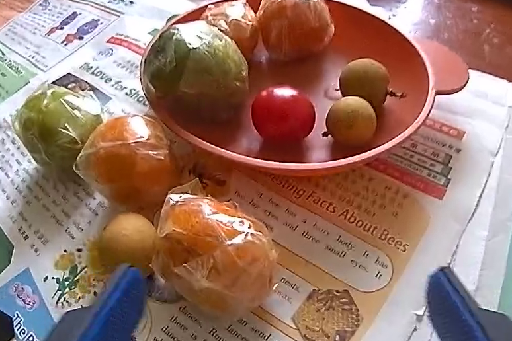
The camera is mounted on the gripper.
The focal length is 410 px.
[request] the red tomato seen at (280, 112), width
Use a full sentence.
[reply] A grasp on the red tomato seen at (280, 112) requires a jaw opening of about 0.03 meters.
[request] Estimate the distance from the camera to the orange plate seen at (361, 34). Use a full sentence.
[reply] The distance between the lens and the orange plate seen at (361, 34) is 0.23 meters.
[request] What's the camera depth reading for the red tomato seen at (280, 112)? Use a full sentence.
[reply] The red tomato seen at (280, 112) lies at roughly 0.18 meters from the camera.
